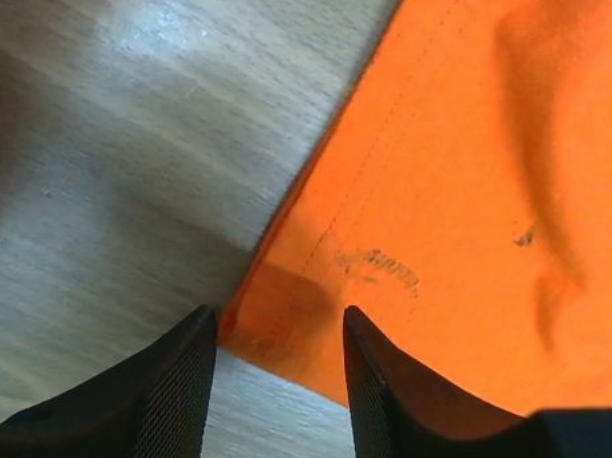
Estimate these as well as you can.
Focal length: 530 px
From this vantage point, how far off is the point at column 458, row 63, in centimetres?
approx. 14.9 centimetres
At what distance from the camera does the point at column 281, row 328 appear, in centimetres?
approx. 15.5 centimetres
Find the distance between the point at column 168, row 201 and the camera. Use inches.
approx. 5.6 inches
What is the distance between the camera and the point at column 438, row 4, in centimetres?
approx. 14.5 centimetres
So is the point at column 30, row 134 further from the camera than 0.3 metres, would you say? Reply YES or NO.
NO
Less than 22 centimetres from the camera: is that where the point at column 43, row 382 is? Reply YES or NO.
YES
